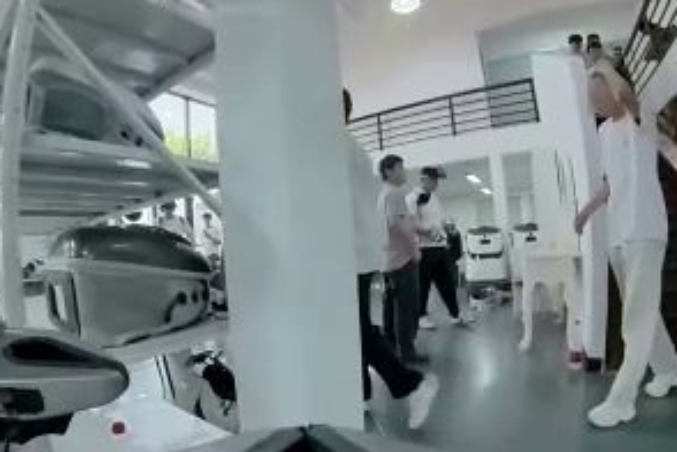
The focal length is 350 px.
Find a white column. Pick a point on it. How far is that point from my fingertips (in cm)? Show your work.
Where the fingertips would meet: pixel (294, 431), depth: about 10.7 cm
White column: pixel (279, 91), depth: about 67.3 cm
Forward = object depth - fingertip depth = 67.3 - 10.7 = 56.6 cm
Right of the fingertips: about -6.9 cm
Down from the fingertips: about -41.7 cm
Straight-line distance = sqrt(forward^2 + right^2 + down^2) = sqrt(56.6^2 + (-6.9)^2 + (-41.7)^2) = 70.6 cm
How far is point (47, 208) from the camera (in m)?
1.154
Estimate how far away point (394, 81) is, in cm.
551.2
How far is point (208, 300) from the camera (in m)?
0.934
